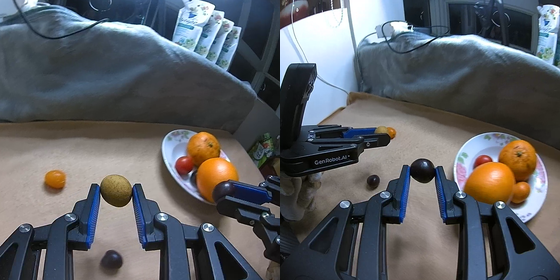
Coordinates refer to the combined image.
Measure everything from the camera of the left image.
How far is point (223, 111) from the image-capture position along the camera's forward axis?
394mm

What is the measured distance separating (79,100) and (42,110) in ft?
0.21

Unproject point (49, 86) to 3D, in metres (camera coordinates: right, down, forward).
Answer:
(-0.130, -0.082, 0.188)

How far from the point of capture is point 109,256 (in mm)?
120

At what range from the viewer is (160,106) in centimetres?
29.6

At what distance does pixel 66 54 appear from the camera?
6.87 inches

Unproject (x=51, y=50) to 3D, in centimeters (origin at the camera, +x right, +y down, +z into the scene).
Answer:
(-11.7, -12.9, 16.0)

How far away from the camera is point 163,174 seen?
250 mm

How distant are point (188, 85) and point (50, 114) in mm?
268

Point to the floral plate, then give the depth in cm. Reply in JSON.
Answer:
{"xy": [169, 143], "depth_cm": 28.2}

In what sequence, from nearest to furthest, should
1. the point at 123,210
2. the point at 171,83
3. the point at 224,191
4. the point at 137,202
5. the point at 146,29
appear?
the point at 137,202
the point at 224,191
the point at 123,210
the point at 146,29
the point at 171,83

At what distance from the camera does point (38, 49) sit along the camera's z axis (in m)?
0.15

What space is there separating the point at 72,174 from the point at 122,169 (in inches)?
2.98

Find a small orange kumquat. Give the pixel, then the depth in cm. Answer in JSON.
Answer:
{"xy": [55, 179], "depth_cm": 16.2}

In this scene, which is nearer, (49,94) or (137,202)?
(137,202)

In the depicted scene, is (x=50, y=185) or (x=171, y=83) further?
(x=171, y=83)

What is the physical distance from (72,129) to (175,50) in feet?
0.77

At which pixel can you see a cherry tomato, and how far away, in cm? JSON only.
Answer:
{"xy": [184, 164], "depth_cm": 25.0}

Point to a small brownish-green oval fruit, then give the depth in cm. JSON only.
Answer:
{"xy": [115, 190], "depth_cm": 10.6}

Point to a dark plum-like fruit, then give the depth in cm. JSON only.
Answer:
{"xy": [111, 258], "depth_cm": 11.7}

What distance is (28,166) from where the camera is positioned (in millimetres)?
171

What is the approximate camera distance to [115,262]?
115 mm
